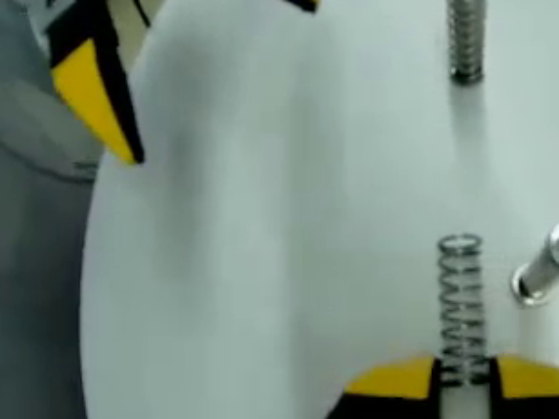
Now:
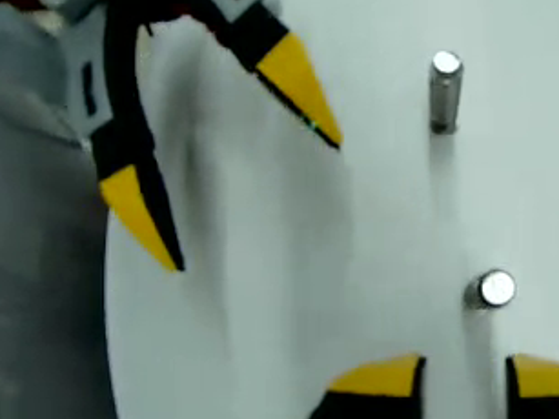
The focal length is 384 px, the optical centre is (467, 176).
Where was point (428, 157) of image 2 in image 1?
[452, 114]
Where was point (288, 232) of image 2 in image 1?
[284, 210]
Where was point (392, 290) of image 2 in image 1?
[413, 274]
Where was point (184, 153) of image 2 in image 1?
[175, 137]
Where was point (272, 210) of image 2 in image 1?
[266, 187]
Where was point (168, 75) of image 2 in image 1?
[165, 64]
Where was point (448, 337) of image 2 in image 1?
[490, 332]
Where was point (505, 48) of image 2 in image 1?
[529, 2]
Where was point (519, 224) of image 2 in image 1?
out of view
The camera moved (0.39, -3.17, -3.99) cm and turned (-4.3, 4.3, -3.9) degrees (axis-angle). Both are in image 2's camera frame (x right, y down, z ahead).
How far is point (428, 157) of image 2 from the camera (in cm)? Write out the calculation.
In image 1: (452, 114)
Lens distortion: small
With the camera's turn undone = (452, 114) rotated by (4.3, -4.3, 3.9) degrees = (428, 82)
Parallax in y = 82 - 157 = -75 px
Pixels from centre = 82 - 176 = -94 px
Depth = (focal length × move down - pixels from centre × move ahead) / parallax = (384 × (-3.17) - (-94) × (-3.99)) / (-75) = (-1217.28 - 375.06) / (-75) = -1592.34 / (-75) = 21.2 cm
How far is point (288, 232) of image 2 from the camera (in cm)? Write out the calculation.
In image 1: (284, 210)
Lens distortion: too large to triangulate
Depth ≈ 18.7 cm
